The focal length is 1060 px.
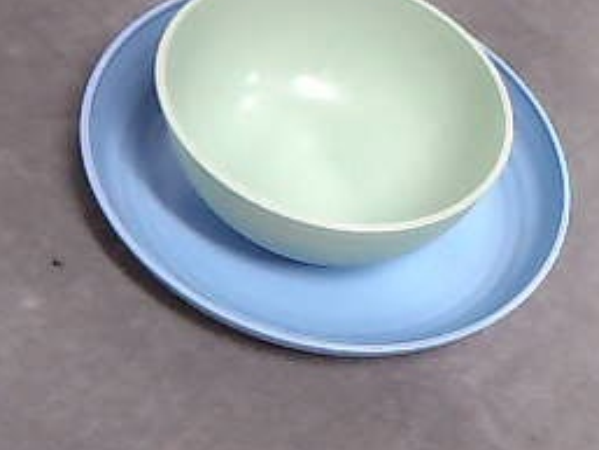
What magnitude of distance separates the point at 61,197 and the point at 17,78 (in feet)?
0.214

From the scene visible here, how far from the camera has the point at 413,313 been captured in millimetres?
416

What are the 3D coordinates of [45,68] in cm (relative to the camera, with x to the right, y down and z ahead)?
(-10.4, -6.4, 47.7)

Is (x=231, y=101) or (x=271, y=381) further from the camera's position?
(x=231, y=101)

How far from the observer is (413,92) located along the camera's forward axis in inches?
19.11

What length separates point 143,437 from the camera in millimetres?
375

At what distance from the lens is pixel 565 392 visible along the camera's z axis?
1.357ft

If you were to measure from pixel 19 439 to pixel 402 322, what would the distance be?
144mm

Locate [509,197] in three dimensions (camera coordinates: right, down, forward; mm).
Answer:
(91, -13, 461)

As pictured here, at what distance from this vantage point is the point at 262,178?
1.481ft

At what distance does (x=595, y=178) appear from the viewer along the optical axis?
49.2 cm

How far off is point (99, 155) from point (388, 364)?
13.5cm

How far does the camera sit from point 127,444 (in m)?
0.372

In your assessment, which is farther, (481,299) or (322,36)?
(322,36)

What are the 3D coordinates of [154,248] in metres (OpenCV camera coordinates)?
(-0.054, 0.009, 0.412)

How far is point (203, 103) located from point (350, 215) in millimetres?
74

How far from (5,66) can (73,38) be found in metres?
0.033

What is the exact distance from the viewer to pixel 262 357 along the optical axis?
0.403 m

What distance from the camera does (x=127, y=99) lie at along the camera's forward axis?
447 millimetres

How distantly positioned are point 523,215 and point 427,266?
0.169ft
